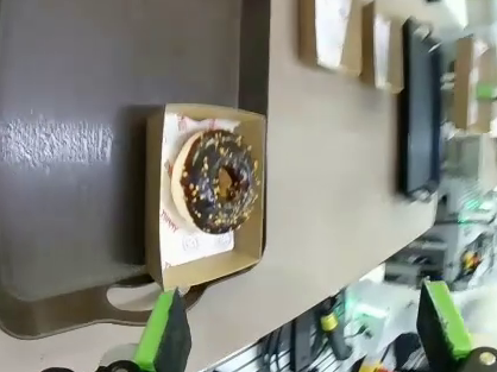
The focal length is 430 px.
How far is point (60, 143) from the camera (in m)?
0.271
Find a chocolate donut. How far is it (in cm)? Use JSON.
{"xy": [215, 166], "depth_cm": 36.2}
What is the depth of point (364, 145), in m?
0.711
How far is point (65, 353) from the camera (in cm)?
26.9
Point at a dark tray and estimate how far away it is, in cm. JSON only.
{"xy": [129, 4], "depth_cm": 31.5}
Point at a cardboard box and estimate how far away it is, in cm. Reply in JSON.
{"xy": [205, 270], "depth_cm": 36.6}
